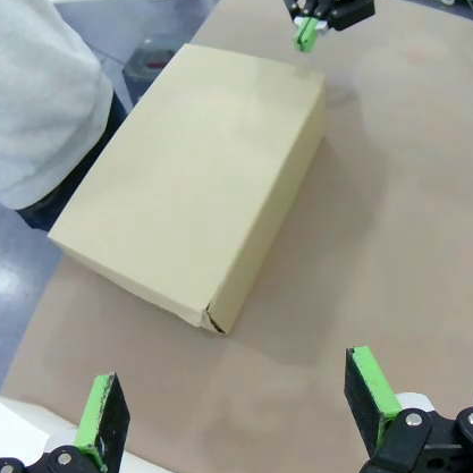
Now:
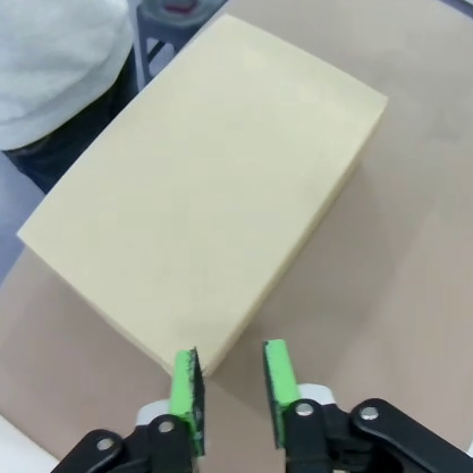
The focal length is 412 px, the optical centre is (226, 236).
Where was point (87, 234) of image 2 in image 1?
[103, 222]
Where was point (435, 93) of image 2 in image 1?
[379, 70]
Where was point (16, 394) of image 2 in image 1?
[62, 389]
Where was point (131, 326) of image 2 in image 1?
[146, 281]
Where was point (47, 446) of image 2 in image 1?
hidden
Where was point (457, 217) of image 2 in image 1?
[420, 163]
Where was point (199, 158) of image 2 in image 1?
[181, 150]
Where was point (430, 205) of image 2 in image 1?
[393, 159]
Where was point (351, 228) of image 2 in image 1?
[326, 191]
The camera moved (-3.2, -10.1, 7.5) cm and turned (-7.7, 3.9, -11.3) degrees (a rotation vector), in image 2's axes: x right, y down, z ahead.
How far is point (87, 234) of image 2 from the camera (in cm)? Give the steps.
Same point in image 1: (103, 222)
Lens distortion: too large to triangulate
Depth ≈ 35.3 cm
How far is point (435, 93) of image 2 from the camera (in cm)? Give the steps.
Same point in image 1: (379, 70)
Lens distortion: too large to triangulate
Depth ≈ 53.6 cm
